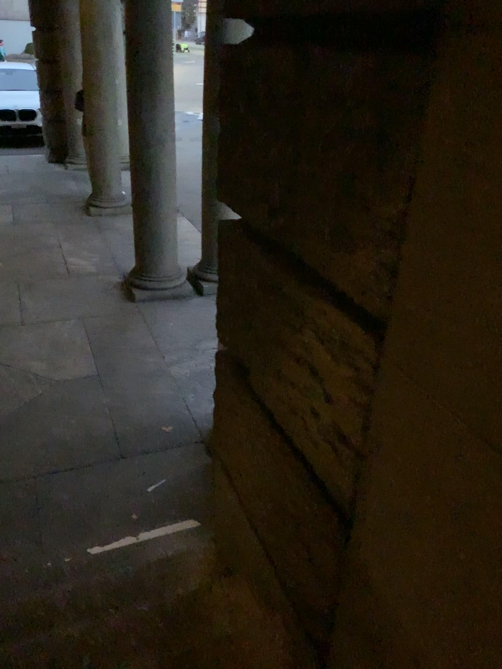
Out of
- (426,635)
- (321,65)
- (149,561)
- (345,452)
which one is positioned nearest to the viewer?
(426,635)

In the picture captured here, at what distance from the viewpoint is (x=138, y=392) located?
154 inches

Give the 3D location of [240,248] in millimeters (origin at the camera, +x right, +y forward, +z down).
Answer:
(-29, 1703, -243)

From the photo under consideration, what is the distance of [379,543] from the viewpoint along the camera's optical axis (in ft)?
3.49

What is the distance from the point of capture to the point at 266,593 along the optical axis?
6.24 feet

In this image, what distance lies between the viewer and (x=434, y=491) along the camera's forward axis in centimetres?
89

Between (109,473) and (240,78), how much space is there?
94.4 inches

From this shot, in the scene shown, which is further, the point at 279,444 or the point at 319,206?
the point at 279,444

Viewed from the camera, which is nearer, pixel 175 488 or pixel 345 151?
pixel 345 151

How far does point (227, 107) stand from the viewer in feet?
5.25

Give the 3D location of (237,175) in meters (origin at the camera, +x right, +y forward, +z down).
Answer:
(-0.03, 1.59, -0.44)

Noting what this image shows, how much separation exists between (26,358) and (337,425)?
3565mm

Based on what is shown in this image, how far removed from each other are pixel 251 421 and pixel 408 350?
3.09 ft

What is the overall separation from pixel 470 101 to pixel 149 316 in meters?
4.43

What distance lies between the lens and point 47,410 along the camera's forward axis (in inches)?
145

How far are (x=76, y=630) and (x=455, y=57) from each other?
6.44 ft

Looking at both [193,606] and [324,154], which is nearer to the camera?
[324,154]

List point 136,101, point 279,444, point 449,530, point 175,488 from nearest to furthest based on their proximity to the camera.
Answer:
point 449,530
point 279,444
point 175,488
point 136,101

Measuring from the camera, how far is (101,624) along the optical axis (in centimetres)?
186

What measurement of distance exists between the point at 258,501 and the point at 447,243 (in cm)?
127

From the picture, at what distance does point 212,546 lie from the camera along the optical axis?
2330 millimetres

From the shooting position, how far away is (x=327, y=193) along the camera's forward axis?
3.80 ft

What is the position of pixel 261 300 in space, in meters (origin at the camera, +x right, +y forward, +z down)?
(0.03, 1.59, -0.08)
